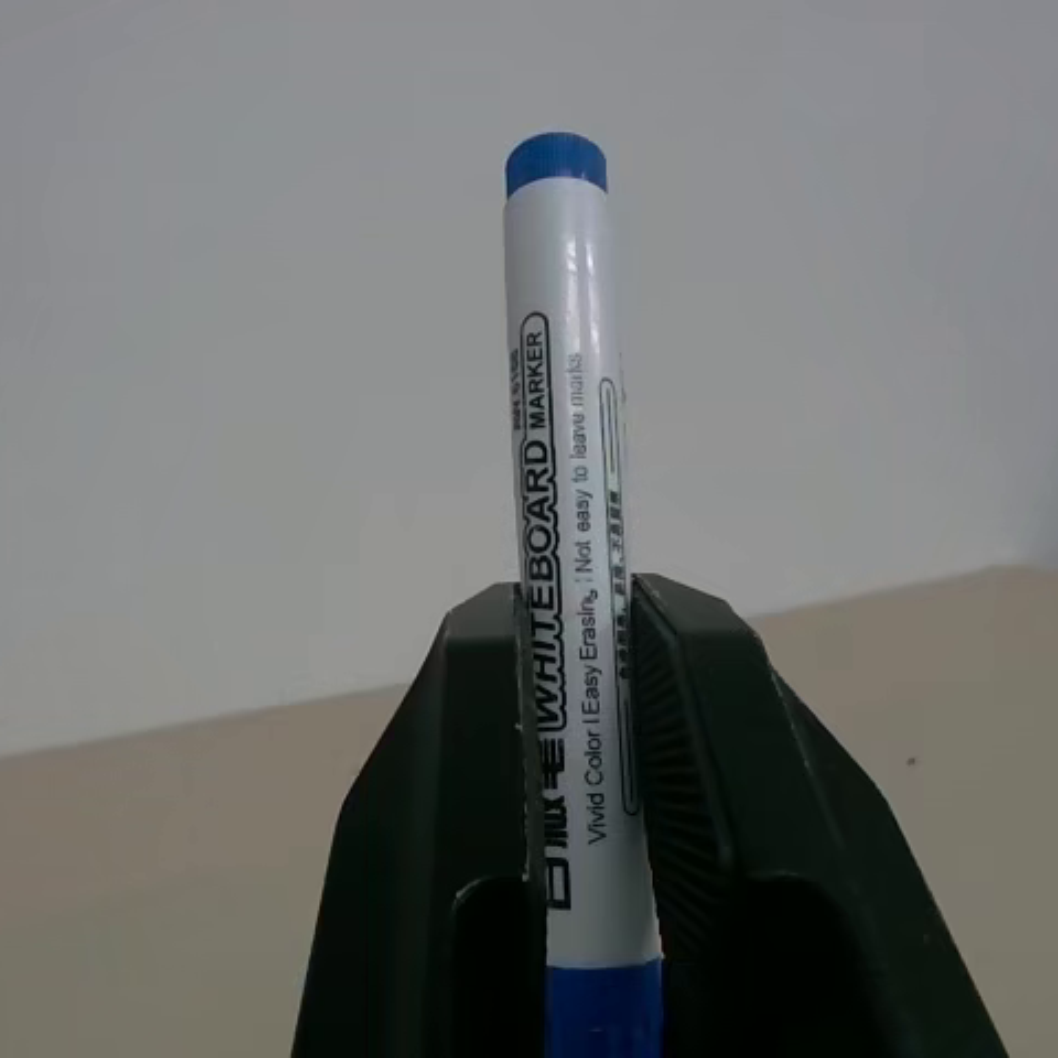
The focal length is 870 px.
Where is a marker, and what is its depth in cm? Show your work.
Location: (567, 384)
Edge pixels: (527, 599), (629, 593)
Span in the image = √((629 - 527)² + (599 - 593)²) = 102 px
True span ≈ 1.0 cm
Distance = focal length × true span / span in the image = 870 × 1.0 / 102 = 8.5 cm
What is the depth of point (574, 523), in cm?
9.1
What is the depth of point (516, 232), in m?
0.098
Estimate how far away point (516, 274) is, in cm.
9.8
